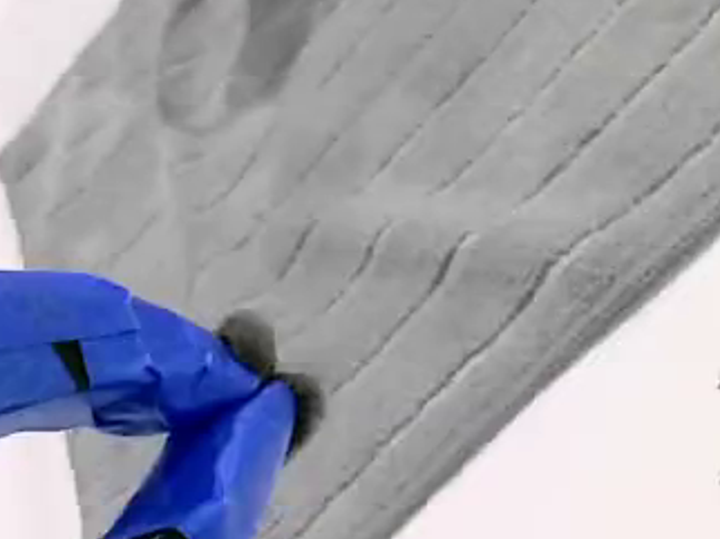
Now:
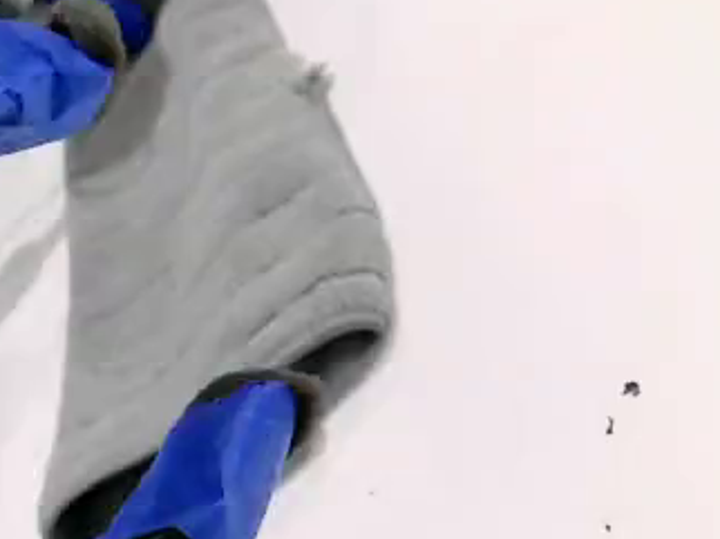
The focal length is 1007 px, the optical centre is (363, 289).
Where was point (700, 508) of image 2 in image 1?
out of view
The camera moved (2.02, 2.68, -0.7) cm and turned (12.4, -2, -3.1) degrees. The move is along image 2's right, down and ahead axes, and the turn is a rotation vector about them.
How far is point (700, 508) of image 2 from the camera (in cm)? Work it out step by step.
In image 1: out of view, so can't triangulate
Depth ≈ 17.8 cm
